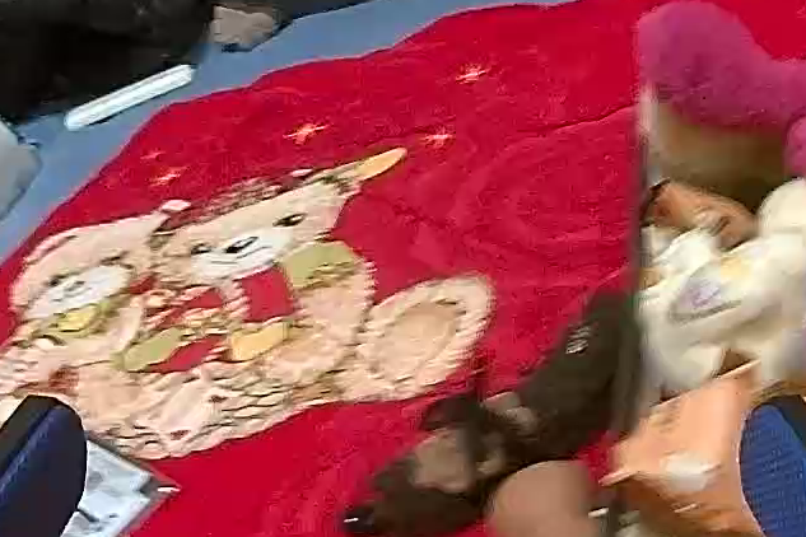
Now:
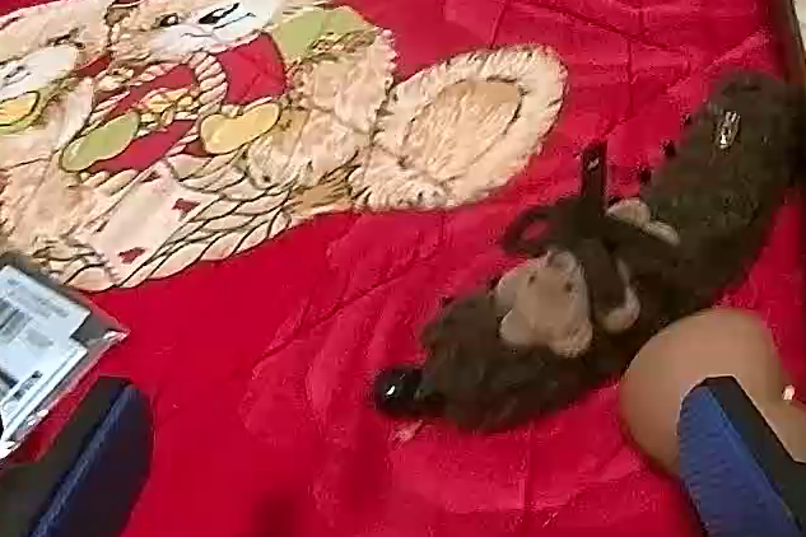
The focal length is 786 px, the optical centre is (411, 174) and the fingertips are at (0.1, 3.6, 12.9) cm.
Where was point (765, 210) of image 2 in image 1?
[609, 392]
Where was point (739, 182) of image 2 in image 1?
[586, 375]
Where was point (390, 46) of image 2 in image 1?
[370, 275]
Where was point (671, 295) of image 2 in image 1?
[527, 452]
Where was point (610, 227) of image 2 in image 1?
[485, 411]
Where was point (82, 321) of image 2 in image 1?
[144, 479]
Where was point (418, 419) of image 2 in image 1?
out of view
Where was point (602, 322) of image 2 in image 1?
[478, 471]
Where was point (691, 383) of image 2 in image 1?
[525, 506]
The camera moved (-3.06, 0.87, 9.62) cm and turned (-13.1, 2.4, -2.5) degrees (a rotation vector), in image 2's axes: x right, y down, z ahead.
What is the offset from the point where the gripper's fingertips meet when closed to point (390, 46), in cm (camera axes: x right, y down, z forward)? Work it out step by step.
Match in image 1: (370, 275)
Lens distortion: small
With the camera's turn undone = (370, 275) rotated by (13.1, -2.4, 2.5) degrees = (336, 92)
Shift in x = 336 - 390 = -54 px
Pixels from centre = 336 - 411 = -75 px
Depth = (focal length * move right - pixels from centre * move ahead) / shift = (786 * (-3.06) - (-75) * 9.62) / (-54) = (-2405.16 - (-721.5)) / (-54) = -1683.66 / (-54) = 31.2 cm
Right of the camera = (x - centre x) * depth / focal length = (390 - 411) * 31.2 / 786 = -0.8 cm
Down from the camera = (y - centre y) * depth / focal length = (46 - 174) * 31.2 / 786 = -5.1 cm
From the fingertips = (right, down, depth) - fingertips = (-0.8, -5.1, 31.2) - (0.1, 3.6, 12.9) = (-0.9, -8.7, 18.3) cm
Would closing now pinch that exact spot? no
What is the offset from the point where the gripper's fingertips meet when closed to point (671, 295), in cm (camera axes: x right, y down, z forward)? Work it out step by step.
Match in image 1: (527, 452)
Lens distortion: small
With the camera's turn undone = (527, 452) rotated by (13.1, -2.4, 2.5) degrees = (481, 265)
Shift in x = 481 - 671 = -190 px
Pixels from centre = 481 - 411 = 70 px
Depth = (focal length * move right - pixels from centre * move ahead) / shift = (786 * (-3.06) - 70 * 9.62) / (-190) = (-2405.16 - 673.4) / (-190) = -3078.56 / (-190) = 16.2 cm
Right of the camera: about 5.6 cm
Down from the camera: about 2.6 cm
From the fingertips = (right, down, depth) - fingertips = (5.6, 2.6, 16.2) - (0.1, 3.6, 12.9) = (5.5, -1.0, 3.3) cm
Would closing now pinch that exact spot? no
